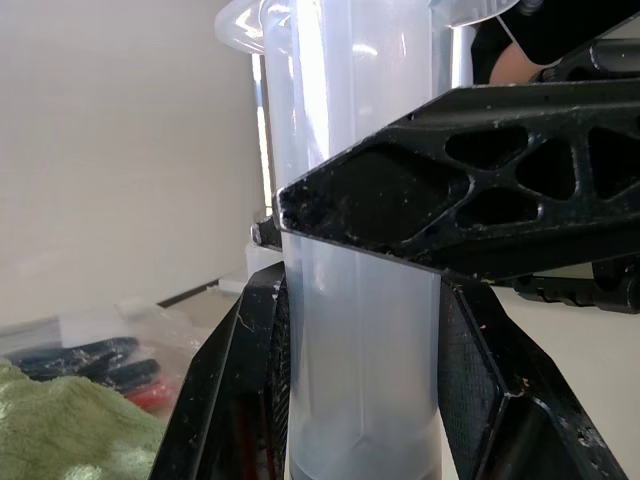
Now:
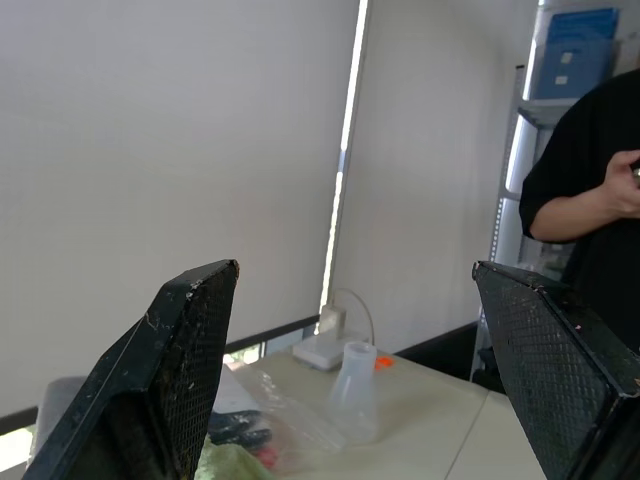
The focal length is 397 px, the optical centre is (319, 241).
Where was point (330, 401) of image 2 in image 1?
hidden
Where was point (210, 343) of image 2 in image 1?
on the gripper
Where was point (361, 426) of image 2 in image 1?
hidden
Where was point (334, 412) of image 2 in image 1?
hidden
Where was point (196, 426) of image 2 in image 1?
on the gripper
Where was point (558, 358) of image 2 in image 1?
on the gripper
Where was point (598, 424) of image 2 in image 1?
on the gripper
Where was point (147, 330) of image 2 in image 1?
on the gripper
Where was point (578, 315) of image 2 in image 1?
on the gripper
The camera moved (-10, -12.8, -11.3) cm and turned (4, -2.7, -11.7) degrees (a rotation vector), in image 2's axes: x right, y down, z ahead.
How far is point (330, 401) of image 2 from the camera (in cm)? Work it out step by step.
In image 1: hidden, so can't triangulate
Depth ≈ 57.0 cm
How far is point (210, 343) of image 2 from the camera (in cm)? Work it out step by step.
In image 1: it moves with the camera, so can't triangulate
Depth ≈ 8.2 cm
